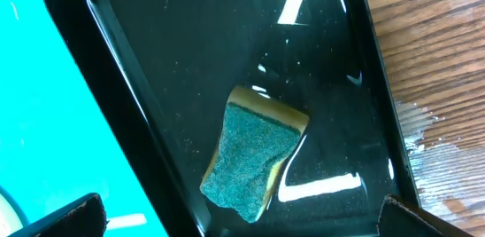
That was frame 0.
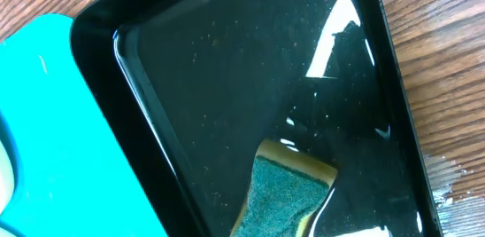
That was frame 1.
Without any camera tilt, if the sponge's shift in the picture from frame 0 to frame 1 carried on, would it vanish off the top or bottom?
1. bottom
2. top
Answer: 1.
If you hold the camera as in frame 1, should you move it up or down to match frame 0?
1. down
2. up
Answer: 1.
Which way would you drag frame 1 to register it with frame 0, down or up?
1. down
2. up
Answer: 2.
